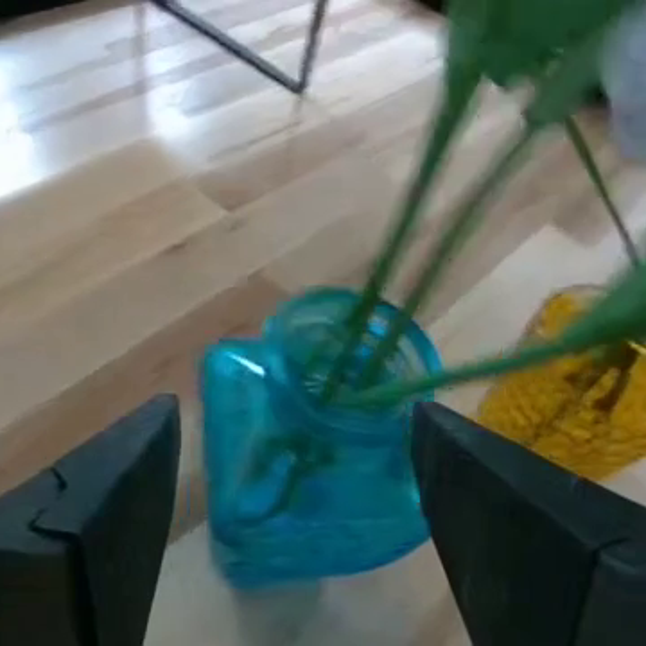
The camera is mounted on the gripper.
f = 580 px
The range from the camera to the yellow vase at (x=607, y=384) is 0.23 m.
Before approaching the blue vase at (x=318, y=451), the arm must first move 0.01 m right and 0.03 m down.
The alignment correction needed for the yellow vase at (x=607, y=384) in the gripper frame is 0.13 m right and 0.04 m down.
